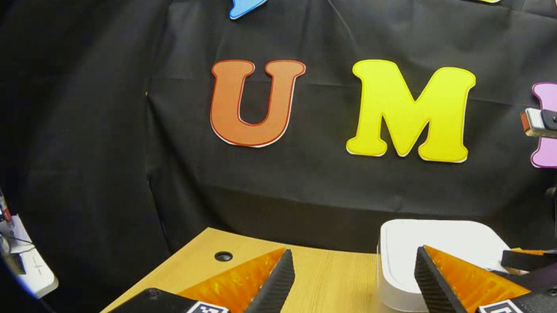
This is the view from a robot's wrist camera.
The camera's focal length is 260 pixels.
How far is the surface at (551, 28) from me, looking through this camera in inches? 12.9
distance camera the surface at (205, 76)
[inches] 28.8
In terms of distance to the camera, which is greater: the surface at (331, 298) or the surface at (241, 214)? surface at (241, 214)
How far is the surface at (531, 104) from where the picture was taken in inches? 16.8
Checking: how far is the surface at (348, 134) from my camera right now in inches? 25.2
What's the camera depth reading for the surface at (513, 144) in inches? 18.3
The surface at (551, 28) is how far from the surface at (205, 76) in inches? 44.3
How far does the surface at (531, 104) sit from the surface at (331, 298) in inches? 30.9
